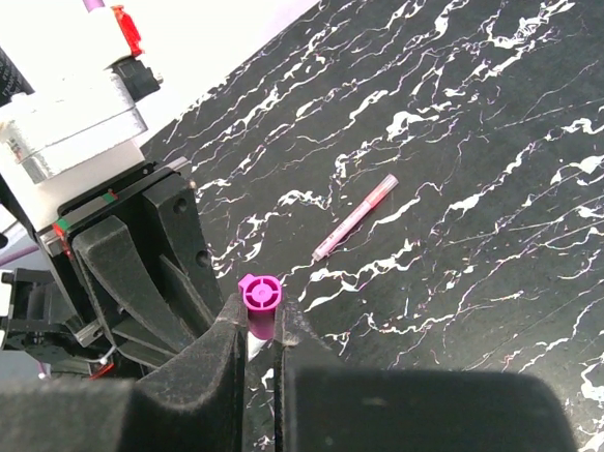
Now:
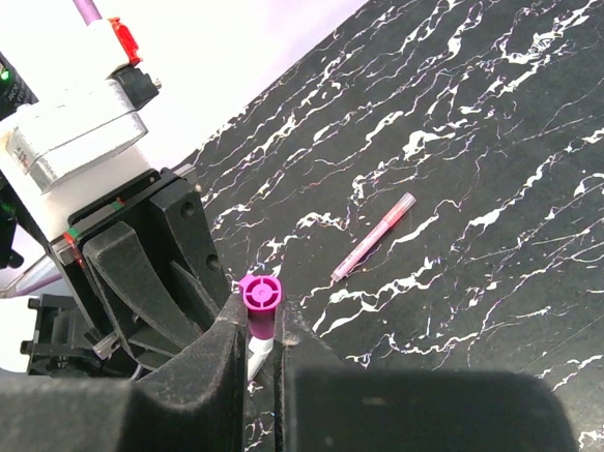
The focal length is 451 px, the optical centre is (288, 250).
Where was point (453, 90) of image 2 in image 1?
[438, 71]
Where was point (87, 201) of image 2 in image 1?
[78, 191]
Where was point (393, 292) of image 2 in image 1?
[373, 272]
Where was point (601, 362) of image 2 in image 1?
[567, 344]
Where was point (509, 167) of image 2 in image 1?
[490, 152]
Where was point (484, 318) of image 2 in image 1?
[460, 300]
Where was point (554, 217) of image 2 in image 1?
[531, 204]
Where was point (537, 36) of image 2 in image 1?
[523, 21]
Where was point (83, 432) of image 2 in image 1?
on the gripper
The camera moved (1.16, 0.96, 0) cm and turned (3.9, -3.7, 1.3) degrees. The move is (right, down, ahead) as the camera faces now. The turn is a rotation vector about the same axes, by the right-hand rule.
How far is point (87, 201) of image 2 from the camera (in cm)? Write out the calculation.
In image 1: (78, 191)
Lens distortion: small
With the camera's turn undone = (78, 191) rotated by (-3.9, 3.7, -1.3) degrees = (113, 227)
Disparity in x = 113 - 87 = 26 px
Pixels from centre = 113 - 288 = -175 px
Depth = (focal length * move right - pixels from centre * move ahead) / disparity = (451 * 1.16 - (-175) * 0) / 26 = (523.16 - 0) / 26 = 523.16 / 26 = 20.1 cm
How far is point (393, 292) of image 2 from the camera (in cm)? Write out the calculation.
In image 1: (373, 272)
Lens distortion: small
With the camera's turn undone = (373, 272) rotated by (-3.9, 3.7, -1.3) degrees = (405, 301)
Disparity in x = 405 - 393 = 12 px
Pixels from centre = 405 - 288 = 117 px
Depth = (focal length * move right - pixels from centre * move ahead) / disparity = (451 * 1.16 - 117 * 0) / 12 = (523.16 - 0) / 12 = 523.16 / 12 = 43.6 cm
